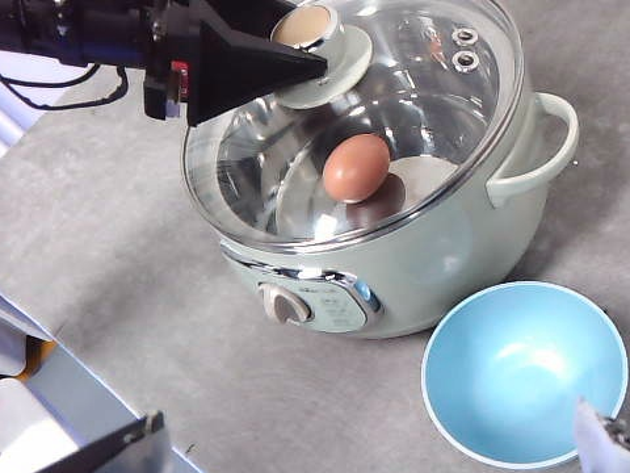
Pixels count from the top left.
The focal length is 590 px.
<question>Tell me how far it is between the brownish egg seen at [357, 168] and the lid seen at [433, 120]. Reply in plain English.</question>
<answer>approx 0.090 m</answer>
<question>What width must the gripper clear to close on the brownish egg? Reply in plain English.</question>
<answer>That'd be about 0.048 m.</answer>
<question>What's the depth to the brownish egg? Reply in plain English.</question>
<answer>Approximately 0.432 m.</answer>
